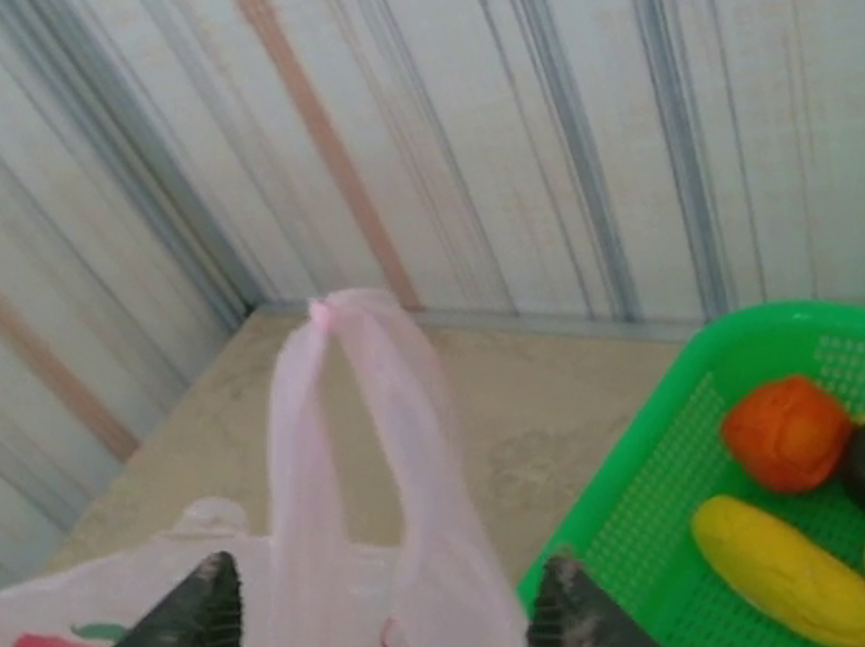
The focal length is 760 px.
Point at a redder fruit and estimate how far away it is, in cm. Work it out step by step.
Location: (787, 431)
Opposite edges: (749, 474), (829, 394)
Span in the image = sqrt((829 - 749)**2 + (474 - 394)**2) = 113 px
True span ~ 7.0 cm
Depth = focal length * true span / span in the image = 760 * 7.0 / 113 = 47.1 cm
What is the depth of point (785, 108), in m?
0.51
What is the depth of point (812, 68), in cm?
48.4
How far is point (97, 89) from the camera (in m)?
0.90
